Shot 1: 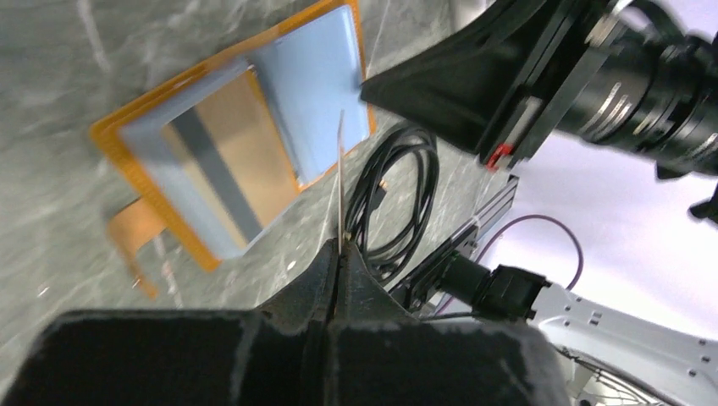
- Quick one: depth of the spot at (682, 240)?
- around 58.3 cm
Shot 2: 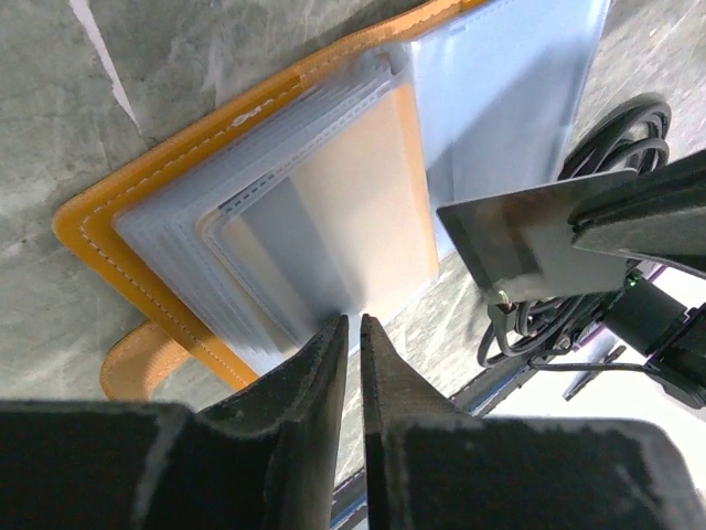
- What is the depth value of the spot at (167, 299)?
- around 11.5 cm
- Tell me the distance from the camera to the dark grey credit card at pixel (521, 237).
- around 15.6 cm
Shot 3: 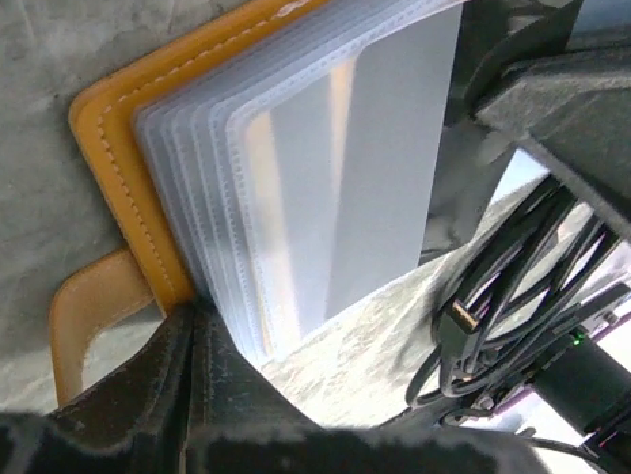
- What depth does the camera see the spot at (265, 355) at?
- around 15.2 cm
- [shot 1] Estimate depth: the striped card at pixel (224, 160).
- around 18.1 cm
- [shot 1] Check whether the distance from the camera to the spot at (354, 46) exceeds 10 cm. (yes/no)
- yes
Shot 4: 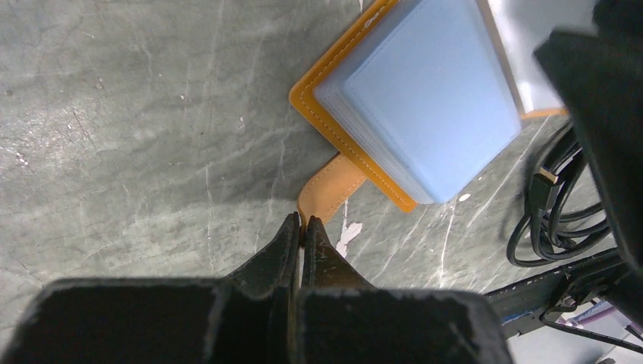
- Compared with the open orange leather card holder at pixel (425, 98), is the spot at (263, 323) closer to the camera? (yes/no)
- yes
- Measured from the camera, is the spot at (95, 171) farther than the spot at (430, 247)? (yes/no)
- no
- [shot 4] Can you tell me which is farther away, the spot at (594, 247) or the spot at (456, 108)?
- the spot at (594, 247)
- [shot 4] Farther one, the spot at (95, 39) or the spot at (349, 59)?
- the spot at (349, 59)
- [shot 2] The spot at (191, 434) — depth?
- around 3.7 cm
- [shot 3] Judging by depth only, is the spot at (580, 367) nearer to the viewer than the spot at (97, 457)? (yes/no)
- no
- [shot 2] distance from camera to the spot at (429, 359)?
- around 27.8 cm
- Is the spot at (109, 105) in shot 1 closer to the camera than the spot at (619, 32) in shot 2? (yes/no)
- yes
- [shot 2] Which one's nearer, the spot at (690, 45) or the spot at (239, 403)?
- the spot at (239, 403)
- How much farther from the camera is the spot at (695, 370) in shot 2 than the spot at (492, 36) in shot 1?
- 22.5 cm
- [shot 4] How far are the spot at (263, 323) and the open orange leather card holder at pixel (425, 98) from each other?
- around 11.0 cm
